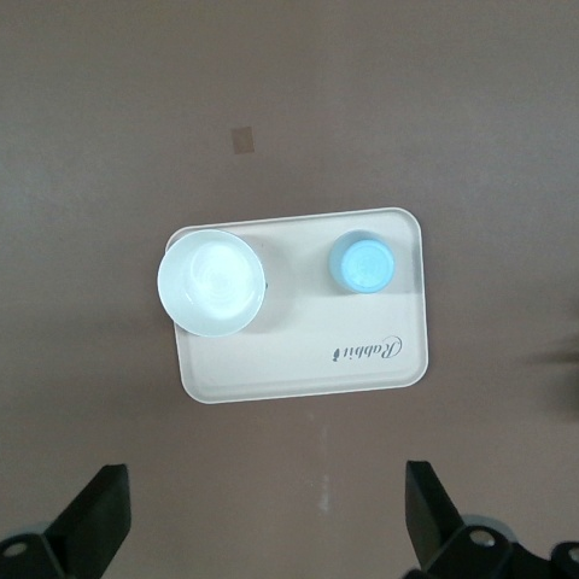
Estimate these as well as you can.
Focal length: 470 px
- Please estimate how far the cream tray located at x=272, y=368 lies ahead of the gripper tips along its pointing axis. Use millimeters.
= 418
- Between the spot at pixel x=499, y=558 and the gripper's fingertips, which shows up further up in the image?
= the gripper's fingertips
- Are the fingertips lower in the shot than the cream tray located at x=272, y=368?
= yes
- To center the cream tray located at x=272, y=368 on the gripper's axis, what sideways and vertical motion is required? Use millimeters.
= 25 to the left, 67 down
